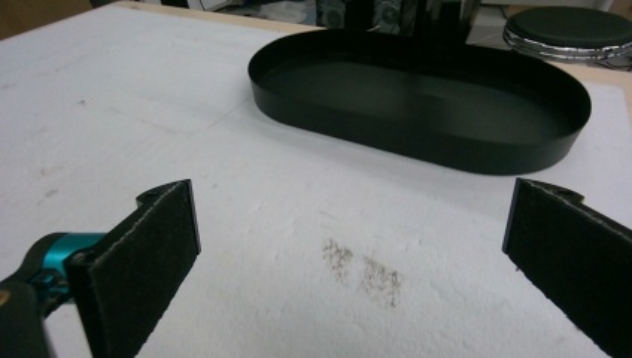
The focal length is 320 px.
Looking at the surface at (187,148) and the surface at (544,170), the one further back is the surface at (187,148).
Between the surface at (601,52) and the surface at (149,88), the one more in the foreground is the surface at (149,88).
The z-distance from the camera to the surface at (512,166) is 22.7 cm.
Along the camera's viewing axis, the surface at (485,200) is 21.8 cm out.
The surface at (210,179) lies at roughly 24.6 cm from the camera.
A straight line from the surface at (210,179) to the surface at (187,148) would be 5.0 cm long.
